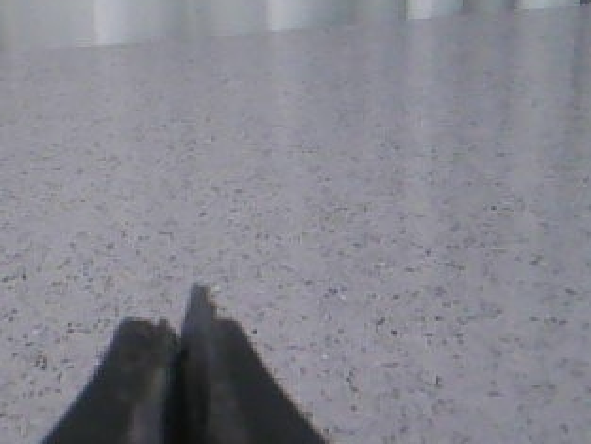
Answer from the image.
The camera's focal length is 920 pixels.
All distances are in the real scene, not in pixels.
the point at column 338, row 342 ↔ the point at column 255, row 233 distance:
8.7 centimetres.
distance camera to the point at column 408, row 150:
46.2 centimetres.
the point at column 265, row 435 or the point at column 340, row 129 nearer camera:
The point at column 265, row 435.
